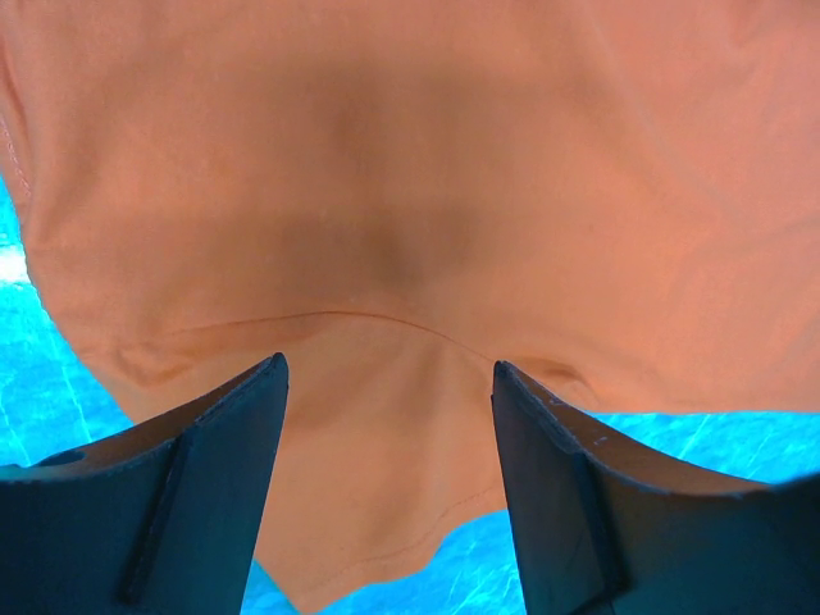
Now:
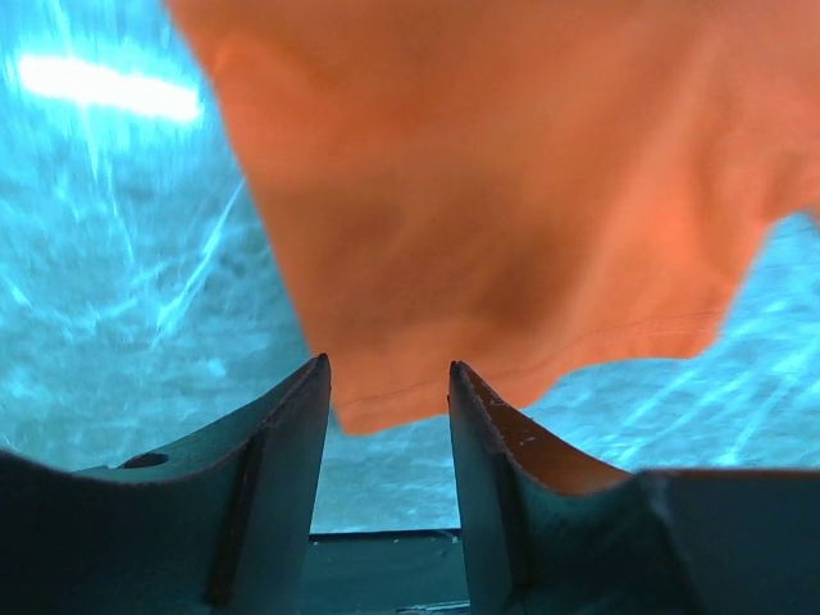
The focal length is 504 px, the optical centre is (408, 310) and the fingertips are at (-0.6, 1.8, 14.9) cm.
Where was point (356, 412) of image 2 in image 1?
[305, 599]
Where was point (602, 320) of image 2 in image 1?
[461, 495]
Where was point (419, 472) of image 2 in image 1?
out of view
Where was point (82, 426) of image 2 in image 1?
out of view
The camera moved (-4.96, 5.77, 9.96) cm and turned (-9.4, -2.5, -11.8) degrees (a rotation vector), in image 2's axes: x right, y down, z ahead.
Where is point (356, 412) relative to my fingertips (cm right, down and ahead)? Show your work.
In image 1: (305, 599)
Lens distortion: small
With the camera's turn undone = (305, 599) rotated by (9.4, 2.5, 11.8) degrees = (290, 474)
Shift in x = 290 - 356 = -66 px
Pixels from centre = 290 - 408 = -118 px
Depth = (focal length * move right - pixels from centre * move ahead) / shift = (504 * (-4.96) - (-118) * 9.96) / (-66) = (-2499.84 - (-1175.28)) / (-66) = -1324.56 / (-66) = 20.1 cm
Right of the camera = (x - centre x) * depth / focal length = (356 - 408) * 20.1 / 504 = -2.1 cm
Down from the camera = (y - centre y) * depth / focal length = (412 - 310) * 20.1 / 504 = 4.1 cm
From the fingertips = (right, down, depth) - fingertips = (-2.1, 4.1, 20.1) - (-0.6, 1.8, 14.9) = (-1.5, 2.3, 5.2) cm
Between the fingers? no
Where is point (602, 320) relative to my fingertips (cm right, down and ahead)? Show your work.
In image 1: (461, 495)
Lens distortion: small
With the camera's turn undone = (461, 495) rotated by (9.4, 2.5, 11.8) degrees = (451, 415)
Shift in x = 451 - 602 = -151 px
Pixels from centre = 451 - 408 = 43 px
Depth = (focal length * move right - pixels from centre * move ahead) / shift = (504 * (-4.96) - 43 * 9.96) / (-151) = (-2499.84 - 428.28) / (-151) = -2928.12 / (-151) = 19.4 cm
Right of the camera = (x - centre x) * depth / focal length = (602 - 408) * 19.4 / 504 = 7.5 cm
Down from the camera = (y - centre y) * depth / focal length = (320 - 310) * 19.4 / 504 = 0.4 cm
From the fingertips = (right, down, depth) - fingertips = (7.5, 0.4, 19.4) - (-0.6, 1.8, 14.9) = (8.1, -1.4, 4.5) cm
Between the fingers? no
